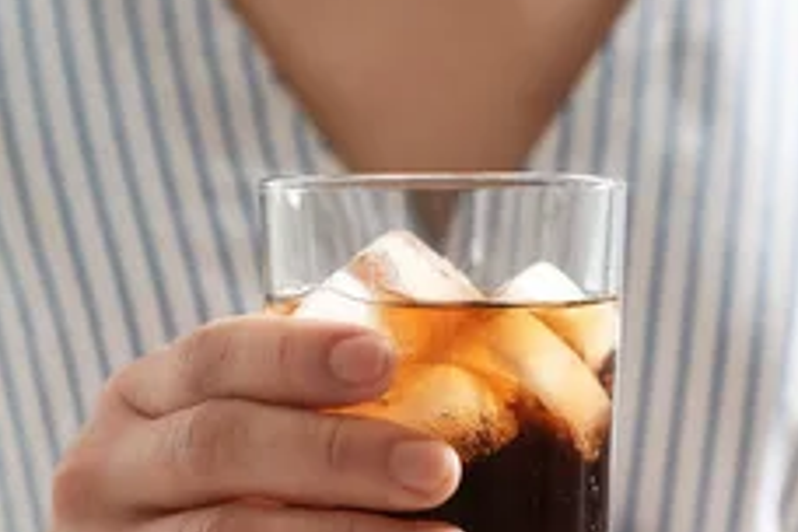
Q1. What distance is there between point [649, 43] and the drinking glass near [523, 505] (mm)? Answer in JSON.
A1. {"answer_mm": 263}

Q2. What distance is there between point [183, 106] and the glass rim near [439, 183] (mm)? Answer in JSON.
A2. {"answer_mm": 261}

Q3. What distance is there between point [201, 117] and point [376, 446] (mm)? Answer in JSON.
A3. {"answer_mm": 287}

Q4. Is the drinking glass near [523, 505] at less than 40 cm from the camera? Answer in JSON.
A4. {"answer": false}

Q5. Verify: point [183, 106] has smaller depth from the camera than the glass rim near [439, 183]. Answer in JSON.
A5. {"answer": false}

